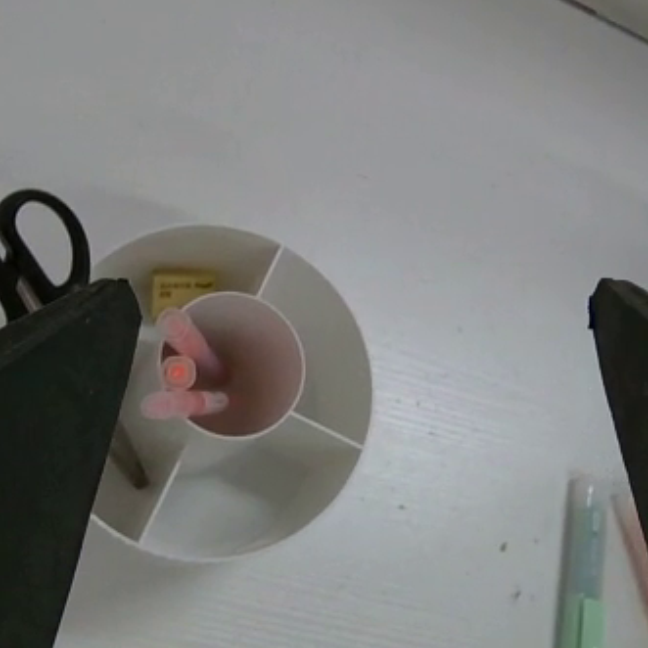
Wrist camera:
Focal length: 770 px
Want the green marker at x=580, y=615 closer to the image centre? Push it from which side, left or right? -> right
Pulling the black-handled scissors at x=20, y=282 toward the side edge of the photo it's closest to: right or left? -> left
Cutting a taut straight cable from the camera to each object, which object, the green marker at x=580, y=615 or the black-handled scissors at x=20, y=282, gets the longer cable? -> the green marker
Under the rule 'ignore the black-handled scissors at x=20, y=282 unless it is the farther of it and the green marker at x=580, y=615 from the lens', is the black-handled scissors at x=20, y=282 ignored? -> yes
Suppose two grippers wait at opposite side edges of the image. Which one, left or right, has the longer reach to the green marker at x=580, y=615? -> left
